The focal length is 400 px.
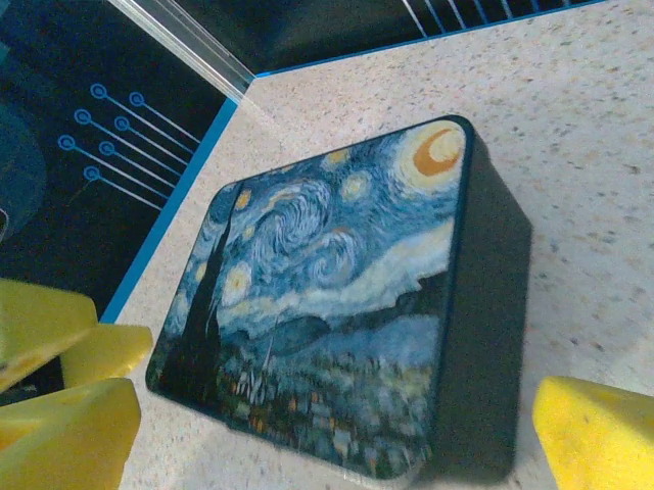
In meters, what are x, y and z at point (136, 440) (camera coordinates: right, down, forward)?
(-0.163, 0.163, 0.336)

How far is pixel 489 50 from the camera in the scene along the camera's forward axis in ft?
0.86

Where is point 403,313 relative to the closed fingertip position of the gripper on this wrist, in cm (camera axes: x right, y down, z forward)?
(2.2, -1.4, 3.4)

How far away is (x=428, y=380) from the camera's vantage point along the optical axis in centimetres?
11.3

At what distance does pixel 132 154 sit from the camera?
0.52 m

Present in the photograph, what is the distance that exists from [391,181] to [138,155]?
474 mm

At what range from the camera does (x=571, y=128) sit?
0.20 metres

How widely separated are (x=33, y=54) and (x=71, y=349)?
372 millimetres

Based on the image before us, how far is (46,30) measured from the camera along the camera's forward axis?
43.8cm

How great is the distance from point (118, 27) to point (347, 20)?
0.30 metres

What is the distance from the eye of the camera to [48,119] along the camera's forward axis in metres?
0.46

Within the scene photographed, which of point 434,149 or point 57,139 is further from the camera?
point 57,139

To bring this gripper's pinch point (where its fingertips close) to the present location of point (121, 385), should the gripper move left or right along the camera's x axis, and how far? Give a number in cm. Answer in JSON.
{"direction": "left", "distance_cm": 4.7}

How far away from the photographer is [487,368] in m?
0.14

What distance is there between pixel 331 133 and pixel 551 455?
0.30 m

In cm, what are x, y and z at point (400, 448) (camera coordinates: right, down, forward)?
(2.0, 5.5, 11.0)

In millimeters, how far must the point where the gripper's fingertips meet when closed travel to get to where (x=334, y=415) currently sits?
39

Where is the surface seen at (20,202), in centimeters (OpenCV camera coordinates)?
(-35.9, -5.4, 46.1)

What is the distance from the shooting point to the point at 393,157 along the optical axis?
0.525 ft

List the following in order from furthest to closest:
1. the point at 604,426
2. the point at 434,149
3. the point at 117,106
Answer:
1. the point at 117,106
2. the point at 434,149
3. the point at 604,426

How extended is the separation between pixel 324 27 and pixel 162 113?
0.26 meters

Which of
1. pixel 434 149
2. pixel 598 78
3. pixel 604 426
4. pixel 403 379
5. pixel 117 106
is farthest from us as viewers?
pixel 117 106

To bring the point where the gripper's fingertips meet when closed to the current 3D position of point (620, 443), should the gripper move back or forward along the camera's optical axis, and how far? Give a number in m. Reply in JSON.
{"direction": "back", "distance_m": 0.026}

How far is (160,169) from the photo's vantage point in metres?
0.55

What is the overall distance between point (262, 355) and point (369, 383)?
0.06 m

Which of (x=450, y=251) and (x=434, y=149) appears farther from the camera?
(x=434, y=149)

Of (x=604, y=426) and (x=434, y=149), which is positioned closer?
(x=604, y=426)
